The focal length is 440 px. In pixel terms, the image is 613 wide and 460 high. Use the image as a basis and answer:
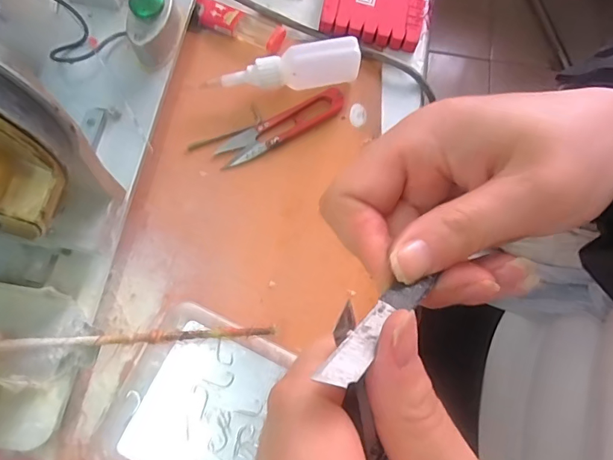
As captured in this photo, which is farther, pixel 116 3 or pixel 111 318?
pixel 116 3

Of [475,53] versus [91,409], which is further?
[475,53]

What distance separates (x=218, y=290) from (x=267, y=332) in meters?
0.044

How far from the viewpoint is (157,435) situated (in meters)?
0.260

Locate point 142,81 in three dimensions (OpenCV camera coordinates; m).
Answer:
(-0.117, -0.106, 0.313)

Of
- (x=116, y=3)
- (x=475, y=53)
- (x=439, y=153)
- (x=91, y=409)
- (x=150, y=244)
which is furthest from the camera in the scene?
(x=475, y=53)

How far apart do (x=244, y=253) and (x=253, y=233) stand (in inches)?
0.63

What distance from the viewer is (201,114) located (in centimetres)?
32.9

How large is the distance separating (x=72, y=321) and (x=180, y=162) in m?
0.126

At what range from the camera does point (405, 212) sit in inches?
6.61

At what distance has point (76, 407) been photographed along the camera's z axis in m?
0.264

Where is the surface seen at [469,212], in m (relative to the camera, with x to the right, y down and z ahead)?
(0.054, -0.006, 0.145)

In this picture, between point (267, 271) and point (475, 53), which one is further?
point (475, 53)

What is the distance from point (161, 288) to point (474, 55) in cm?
115.4

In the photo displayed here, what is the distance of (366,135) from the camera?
12.98 inches

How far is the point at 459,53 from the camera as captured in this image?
1.174 meters

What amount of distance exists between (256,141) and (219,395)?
6.88 inches

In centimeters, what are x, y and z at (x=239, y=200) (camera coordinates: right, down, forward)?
(-4.7, -2.1, 30.9)

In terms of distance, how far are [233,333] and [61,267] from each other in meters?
0.113

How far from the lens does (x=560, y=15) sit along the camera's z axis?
1304 mm

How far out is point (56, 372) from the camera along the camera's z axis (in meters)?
0.252

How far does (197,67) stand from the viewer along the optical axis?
339 mm

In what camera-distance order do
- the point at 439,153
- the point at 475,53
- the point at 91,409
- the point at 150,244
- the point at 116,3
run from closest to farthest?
the point at 439,153 < the point at 91,409 < the point at 150,244 < the point at 116,3 < the point at 475,53
